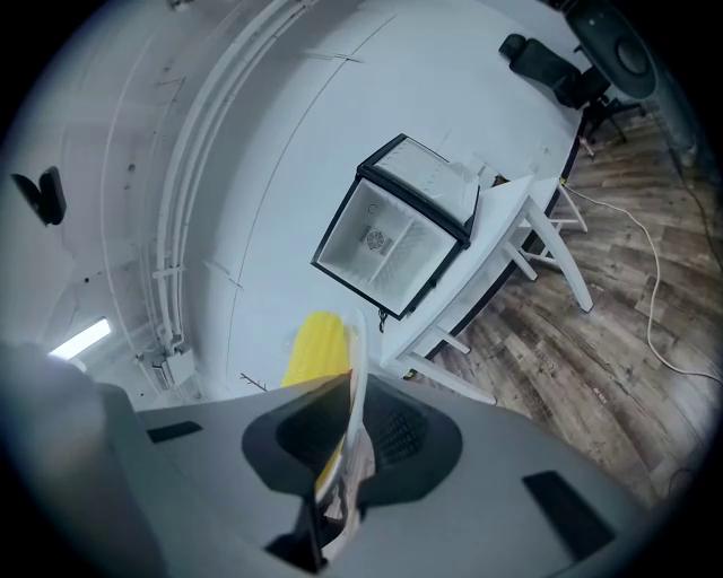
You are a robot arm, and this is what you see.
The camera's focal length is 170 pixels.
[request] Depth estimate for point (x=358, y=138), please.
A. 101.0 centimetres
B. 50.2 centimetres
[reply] A. 101.0 centimetres
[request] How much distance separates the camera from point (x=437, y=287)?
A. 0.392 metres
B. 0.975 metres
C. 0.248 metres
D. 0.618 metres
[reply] D. 0.618 metres
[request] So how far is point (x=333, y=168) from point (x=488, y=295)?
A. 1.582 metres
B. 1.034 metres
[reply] A. 1.582 metres
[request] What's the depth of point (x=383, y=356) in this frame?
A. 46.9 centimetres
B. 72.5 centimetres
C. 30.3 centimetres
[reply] B. 72.5 centimetres
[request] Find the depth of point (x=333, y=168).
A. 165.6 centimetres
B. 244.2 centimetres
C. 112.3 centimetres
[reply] C. 112.3 centimetres
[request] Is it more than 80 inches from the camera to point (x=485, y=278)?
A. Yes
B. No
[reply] B. No
